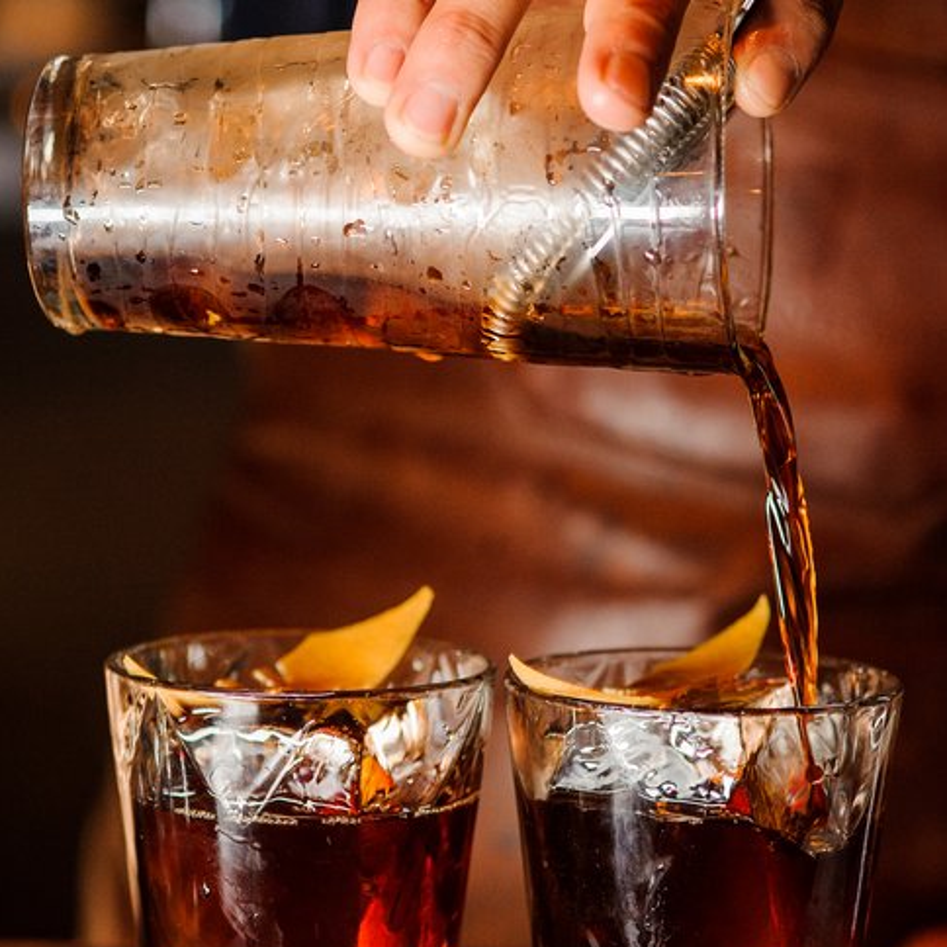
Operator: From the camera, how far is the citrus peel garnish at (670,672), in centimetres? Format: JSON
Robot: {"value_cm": 84.3}
